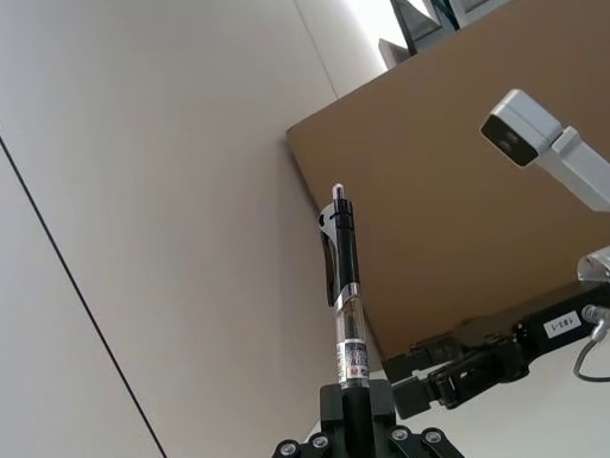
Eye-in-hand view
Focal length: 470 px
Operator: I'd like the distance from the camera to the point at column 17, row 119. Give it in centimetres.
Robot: Looks like 54.3 centimetres.
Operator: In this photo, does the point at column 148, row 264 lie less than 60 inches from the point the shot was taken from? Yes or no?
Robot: Yes.
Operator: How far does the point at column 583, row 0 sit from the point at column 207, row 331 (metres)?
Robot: I get 0.773 metres.
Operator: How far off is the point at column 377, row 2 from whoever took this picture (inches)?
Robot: About 86.2 inches.
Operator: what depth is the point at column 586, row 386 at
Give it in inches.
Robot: Roughly 24.7 inches from the viewpoint.
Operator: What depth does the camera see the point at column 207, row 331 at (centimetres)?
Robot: About 67.1 centimetres from the camera.
